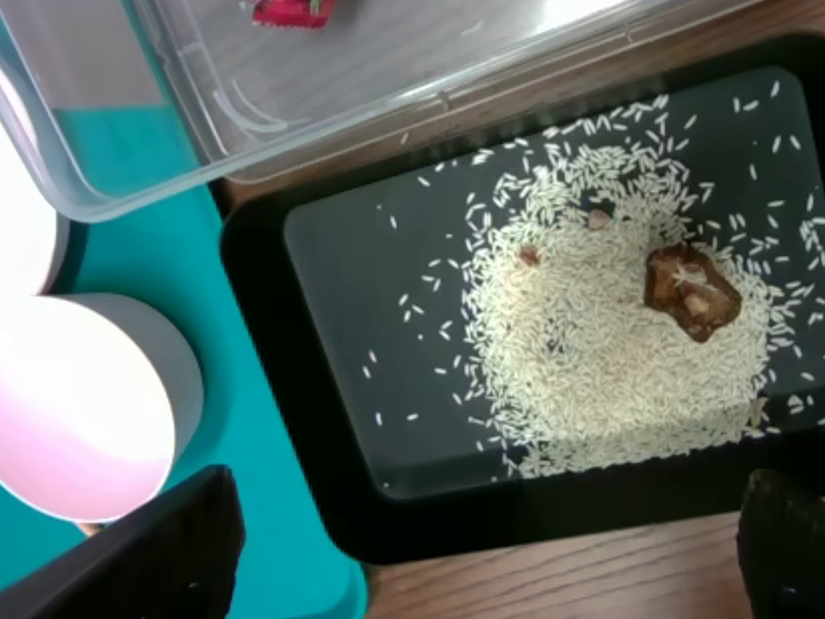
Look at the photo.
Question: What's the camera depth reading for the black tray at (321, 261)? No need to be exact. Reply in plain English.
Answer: The camera is 324 mm from the black tray at (321, 261).

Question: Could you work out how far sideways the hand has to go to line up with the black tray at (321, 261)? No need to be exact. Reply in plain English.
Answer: Something like 84 mm to the left.

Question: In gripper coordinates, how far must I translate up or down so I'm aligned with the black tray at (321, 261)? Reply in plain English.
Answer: The up/down move of the end effector in its own frame that lines it up with the black tray at (321, 261) is 61 mm down.

